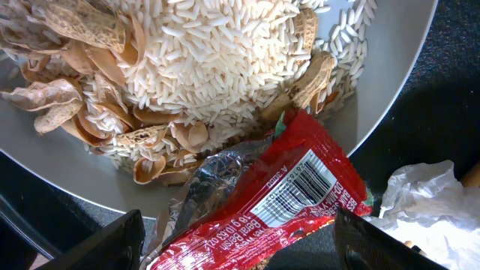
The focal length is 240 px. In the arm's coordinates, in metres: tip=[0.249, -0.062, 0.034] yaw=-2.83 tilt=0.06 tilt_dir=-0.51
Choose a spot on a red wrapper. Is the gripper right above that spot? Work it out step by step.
Red wrapper: at (302, 181)
Going straight down, the gripper lands at: (238, 221)
Gap right in the picture ≈ 0.023 m
Gap up in the picture ≈ 0.019 m
Picture right, in the arm's axes = (cos(yaw), sin(yaw)) = (cos(-2.83), sin(-2.83)) = (-0.952, -0.307)
Picture up, in the arm's axes = (-sin(yaw), cos(yaw)) = (0.307, -0.952)
Move = gap right × picture right + gap up × picture up = 0.023 × (-0.952, -0.307) + 0.019 × (0.307, -0.952) = (-0.016, -0.025) m
Goal = tip + move = (0.249, -0.062) + (-0.016, -0.025) = (0.233, -0.087) m
Length of the move = √((-0.016)² + (-0.025)²) = 0.030 m
Lined up (within 0.02 m)? 0.030 ≥ 0.02, so no
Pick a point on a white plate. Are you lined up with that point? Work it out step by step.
White plate: at (50, 154)
Going straight down, the gripper lands at: (238, 221)
Gap right in the picture ≈ -0.092 m
Gap up in the picture ≈ 0.013 m
Picture right, in the arm's axes = (cos(yaw), sin(yaw)) = (cos(-2.83), sin(-2.83)) = (-0.952, -0.307)
Picture up, in the arm's axes = (-sin(yaw), cos(yaw)) = (0.307, -0.952)
Move = gap right × picture right + gap up × picture up = -0.092 × (-0.952, -0.307) + 0.013 × (0.307, -0.952) = (0.092, 0.016) m
Goal = tip + move = (0.249, -0.062) + (0.092, 0.016) = (0.341, -0.046) m
Length of the move = √(0.092² + 0.016²) = 0.093 m
Lined up (within 0.02 m)? 0.093 ≥ 0.02, so no
